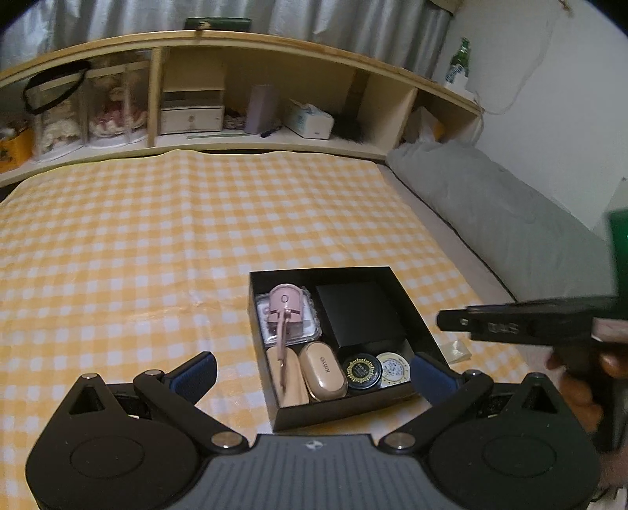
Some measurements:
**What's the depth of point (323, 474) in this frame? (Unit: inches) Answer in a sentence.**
Measured from the camera, point (323, 474) is 2.0in away.

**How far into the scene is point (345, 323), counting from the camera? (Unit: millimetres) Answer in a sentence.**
The z-distance from the camera to point (345, 323) is 350mm.

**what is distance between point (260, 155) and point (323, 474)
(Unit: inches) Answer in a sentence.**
A string stretched from point (260, 155) to point (323, 474) would measure 28.3in.

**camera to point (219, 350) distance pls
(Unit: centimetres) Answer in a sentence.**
Measured from the camera, point (219, 350) is 33.0cm away.

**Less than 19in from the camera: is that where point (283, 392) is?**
yes

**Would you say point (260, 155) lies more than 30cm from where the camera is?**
yes

